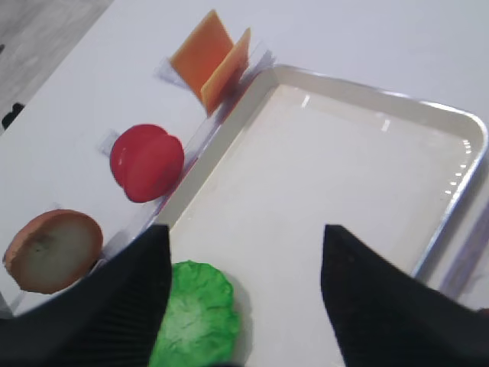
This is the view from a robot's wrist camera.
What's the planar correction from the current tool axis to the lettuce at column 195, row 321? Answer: 0.045 metres left, then 0.186 metres down
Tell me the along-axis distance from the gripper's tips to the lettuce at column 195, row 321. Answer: 0.164 metres
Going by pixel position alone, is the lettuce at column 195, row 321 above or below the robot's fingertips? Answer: below
